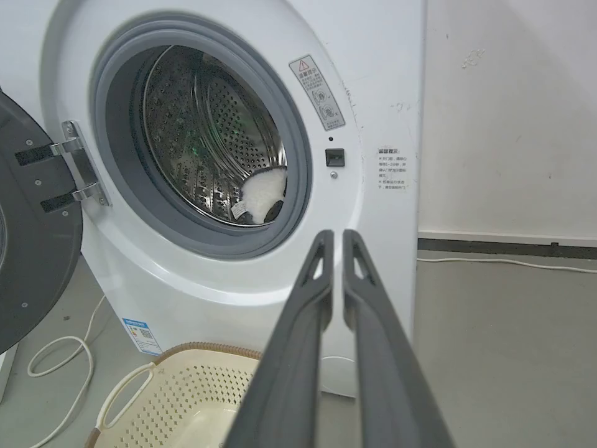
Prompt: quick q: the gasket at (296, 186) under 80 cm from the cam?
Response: Yes.

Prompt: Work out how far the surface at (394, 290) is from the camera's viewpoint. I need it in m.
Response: About 0.396 m.

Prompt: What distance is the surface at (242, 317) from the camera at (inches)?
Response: About 21.2 in.

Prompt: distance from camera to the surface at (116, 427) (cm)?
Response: About 49.0 cm.

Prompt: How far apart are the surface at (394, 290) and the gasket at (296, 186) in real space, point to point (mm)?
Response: About 189 mm.

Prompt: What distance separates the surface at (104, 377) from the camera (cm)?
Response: About 73.9 cm.

